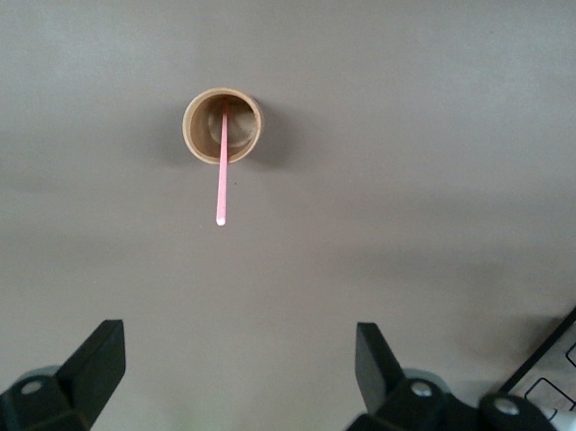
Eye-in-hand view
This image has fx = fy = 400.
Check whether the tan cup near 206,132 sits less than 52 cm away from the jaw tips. Yes.
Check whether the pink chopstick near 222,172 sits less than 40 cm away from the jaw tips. Yes.
